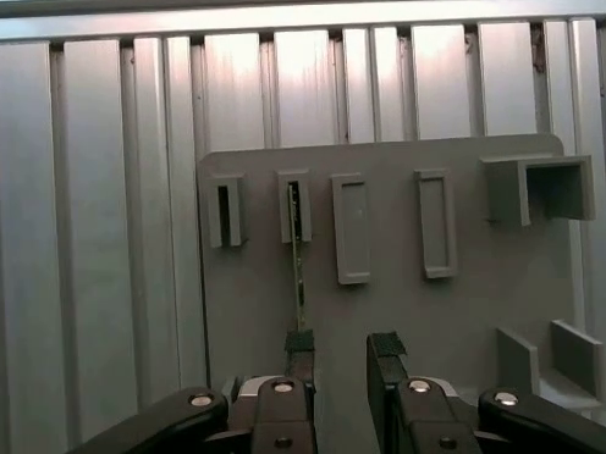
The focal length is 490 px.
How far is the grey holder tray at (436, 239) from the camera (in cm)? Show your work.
Physical size ≈ 20.6 cm
Edges: (207, 307), (571, 286)
Apparent size = sqrt((571 - 207)^2 + (307 - 286)^2) = 365 px
Distance from the camera = focal length * physical size / apparent size = 490 * 20.6 / 365 = 27.7 cm
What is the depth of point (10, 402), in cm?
26.7
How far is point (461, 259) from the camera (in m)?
0.272
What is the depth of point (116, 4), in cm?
27.8
